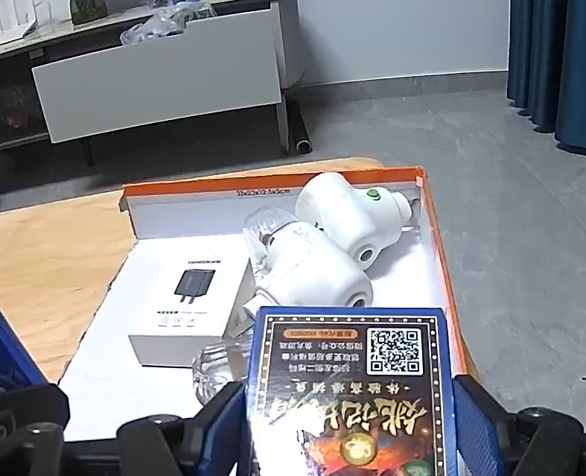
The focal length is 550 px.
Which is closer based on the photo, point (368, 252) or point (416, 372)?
point (416, 372)

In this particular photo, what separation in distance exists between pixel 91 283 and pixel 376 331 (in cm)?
30.6

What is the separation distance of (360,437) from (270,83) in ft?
4.064

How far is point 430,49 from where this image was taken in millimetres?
1711

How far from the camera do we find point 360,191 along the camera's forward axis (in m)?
0.361

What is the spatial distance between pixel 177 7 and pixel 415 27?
0.802m

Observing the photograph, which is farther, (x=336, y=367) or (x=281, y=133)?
(x=281, y=133)

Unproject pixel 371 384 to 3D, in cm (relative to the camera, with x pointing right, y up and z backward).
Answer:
(1.9, -3.6, -13.4)

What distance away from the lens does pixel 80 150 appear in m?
1.708

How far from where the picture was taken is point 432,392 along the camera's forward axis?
13.1 centimetres

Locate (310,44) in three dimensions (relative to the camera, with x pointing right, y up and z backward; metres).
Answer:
(0.049, 0.618, -1.705)

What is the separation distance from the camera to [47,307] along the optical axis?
1.238ft

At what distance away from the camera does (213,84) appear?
1277 mm

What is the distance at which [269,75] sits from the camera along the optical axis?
1278mm

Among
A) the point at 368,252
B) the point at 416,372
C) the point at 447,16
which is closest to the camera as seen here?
the point at 416,372

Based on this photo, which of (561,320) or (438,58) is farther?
(438,58)

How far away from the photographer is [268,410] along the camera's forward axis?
0.434 feet

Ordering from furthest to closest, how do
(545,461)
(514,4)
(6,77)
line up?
(514,4) → (6,77) → (545,461)

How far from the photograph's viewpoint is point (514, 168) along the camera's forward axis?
130.4 centimetres

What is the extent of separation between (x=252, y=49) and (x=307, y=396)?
1207 mm

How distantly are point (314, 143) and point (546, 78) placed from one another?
0.683 metres

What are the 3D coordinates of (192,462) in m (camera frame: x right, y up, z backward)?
(-0.019, -0.041, -0.094)

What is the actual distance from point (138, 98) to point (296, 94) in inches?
26.34
